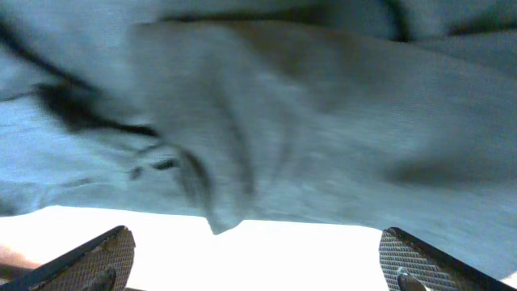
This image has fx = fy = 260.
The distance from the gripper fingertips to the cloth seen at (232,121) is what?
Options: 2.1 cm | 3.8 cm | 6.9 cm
6.9 cm
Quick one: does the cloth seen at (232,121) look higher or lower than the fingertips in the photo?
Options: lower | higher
higher
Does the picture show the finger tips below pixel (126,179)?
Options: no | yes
yes
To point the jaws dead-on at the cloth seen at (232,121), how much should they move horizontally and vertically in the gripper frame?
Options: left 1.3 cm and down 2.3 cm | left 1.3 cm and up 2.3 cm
left 1.3 cm and up 2.3 cm
